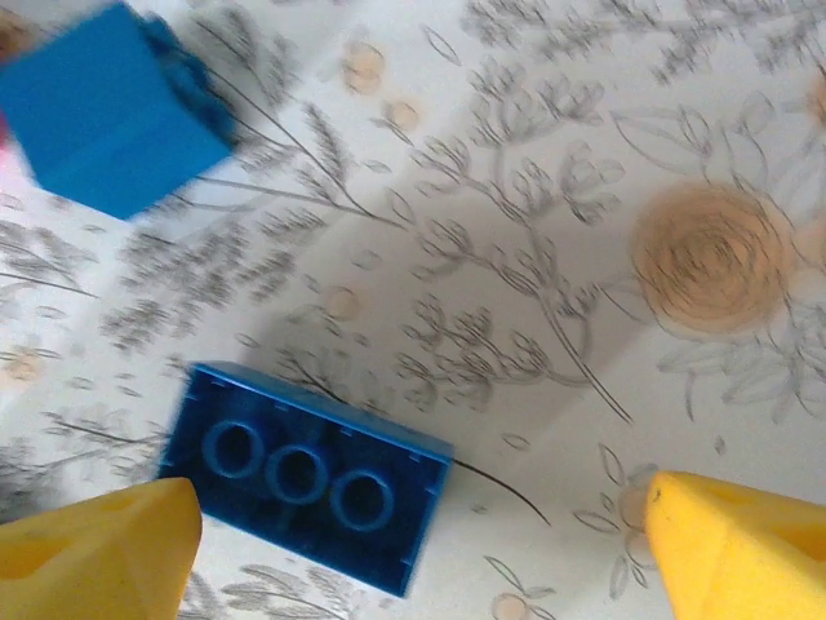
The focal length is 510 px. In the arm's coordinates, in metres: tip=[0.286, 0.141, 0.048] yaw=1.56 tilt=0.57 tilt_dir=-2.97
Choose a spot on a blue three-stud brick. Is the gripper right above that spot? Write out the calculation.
Blue three-stud brick: at (306, 488)
Spot straight below the gripper: (433, 477)
Gap right in the image ~ -0.030 m
Gap up in the image ~ -0.003 m
Image right, in the arm's axes = (cos(yaw), sin(yaw)) = (cos(1.56), sin(1.56)) = (0.011, 1.000)
Image up, in the arm's axes = (-sin(yaw), cos(yaw)) = (-1.000, 0.011)
Move = gap right * image right + gap up * image up = -0.030 * (0.011, 1.000) + (-0.003) * (-1.000, 0.011) = (0.003, -0.030) m
New position = tip + move = (0.286, 0.141) + (0.003, -0.030) = (0.289, 0.111) m
Length of the move = sqrt(0.003**2 + (-0.030)**2) = 0.030 m
Lined up (within 0.02 m)? 0.030 >= 0.02, so no
